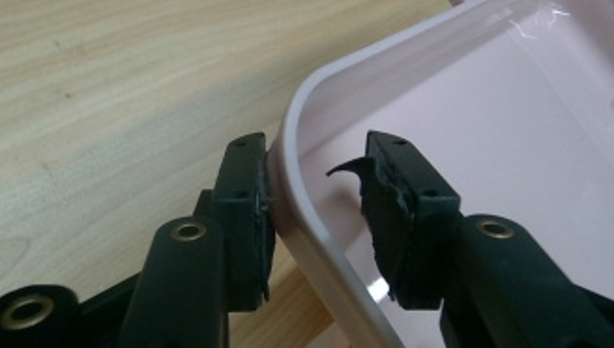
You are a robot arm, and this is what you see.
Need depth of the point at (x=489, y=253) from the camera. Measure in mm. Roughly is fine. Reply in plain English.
The distance from the camera to the point at (x=489, y=253) is 69 millimetres.
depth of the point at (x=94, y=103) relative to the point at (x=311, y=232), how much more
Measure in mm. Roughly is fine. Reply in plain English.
Subtracting the depth of the point at (x=311, y=232) from that of the point at (x=94, y=103) gives 104 millimetres.
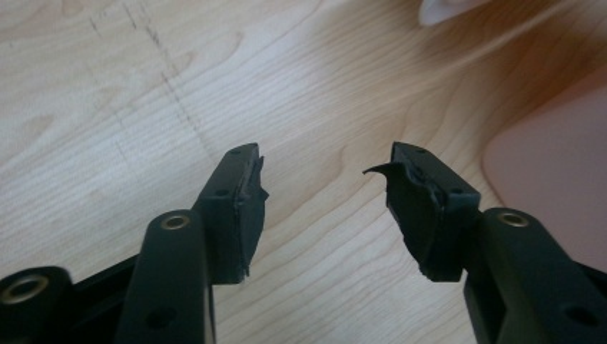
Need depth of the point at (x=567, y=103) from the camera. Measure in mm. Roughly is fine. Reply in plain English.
The distance from the camera to the point at (x=567, y=103) is 219 millimetres.
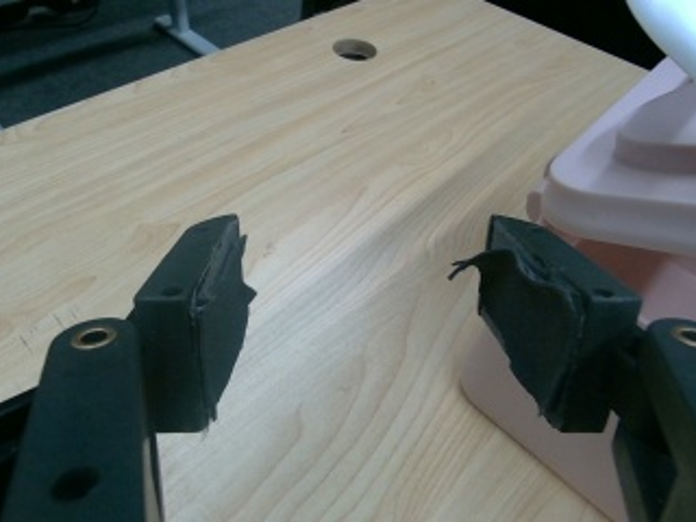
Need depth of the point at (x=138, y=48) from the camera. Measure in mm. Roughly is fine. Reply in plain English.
The distance from the camera to the point at (x=138, y=48) is 1649 millimetres.
